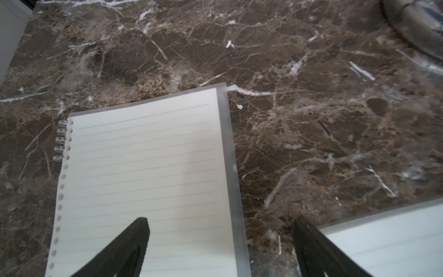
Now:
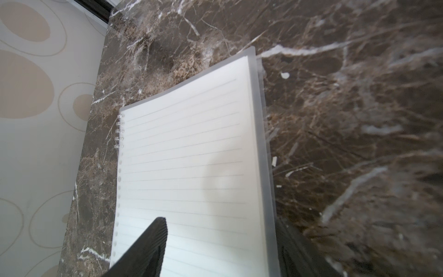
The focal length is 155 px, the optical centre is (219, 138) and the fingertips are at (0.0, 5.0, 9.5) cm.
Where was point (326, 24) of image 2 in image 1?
[264, 78]
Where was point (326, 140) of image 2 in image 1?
[266, 152]
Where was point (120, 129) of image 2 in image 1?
[66, 138]
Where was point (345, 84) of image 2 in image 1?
[275, 118]
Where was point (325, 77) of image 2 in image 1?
[264, 112]
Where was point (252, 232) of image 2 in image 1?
[223, 225]
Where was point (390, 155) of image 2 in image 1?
[297, 161]
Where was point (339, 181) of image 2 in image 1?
[274, 178]
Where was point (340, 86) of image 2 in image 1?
[272, 119]
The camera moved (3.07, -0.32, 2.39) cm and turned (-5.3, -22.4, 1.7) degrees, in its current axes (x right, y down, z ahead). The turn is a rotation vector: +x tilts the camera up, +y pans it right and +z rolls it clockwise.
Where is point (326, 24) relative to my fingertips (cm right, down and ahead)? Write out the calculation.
Match in image 1: (264, 78)
Lens distortion: small, but non-square pixels can throw off triangulation
Depth ≈ 10.3 cm
Right of the camera ≈ 7.1 cm
Down from the camera ≈ -7.1 cm
Offset = (right, down, depth) − fingertips = (7.1, -7.1, 10.3) − (0.0, 5.0, 9.5) = (7.1, -12.1, 0.8) cm
Between the fingers? no
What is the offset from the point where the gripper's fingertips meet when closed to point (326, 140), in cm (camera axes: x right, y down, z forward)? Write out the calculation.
Match in image 1: (266, 152)
Lens distortion: small
With the camera's turn undone = (266, 152) rotated by (5.3, 22.4, -1.7) degrees = (346, 136)
Disparity in x = 346 − 326 = 20 px
Pixels from centre = 346 − 219 = 127 px
Depth = (focal length × move right − pixels from centre × move ahead) ÷ disparity = (155 × 3.07 − 127 × 2.39) ÷ 20 = (475.85 − 303.53) ÷ 20 = 172.32 ÷ 20 = 8.6 cm
Right of the camera = (x − centre x) × depth ÷ focal length = (326 − 219) × 8.6 ÷ 155 = 5.9 cm
Down from the camera = (y − centre y) × depth ÷ focal length = (140 − 138) × 8.6 ÷ 155 = 0.1 cm
Offset = (right, down, depth) − fingertips = (5.9, 0.1, 8.6) − (0.0, 5.0, 9.5) = (5.9, -4.9, -0.9) cm
Between the fingers? no
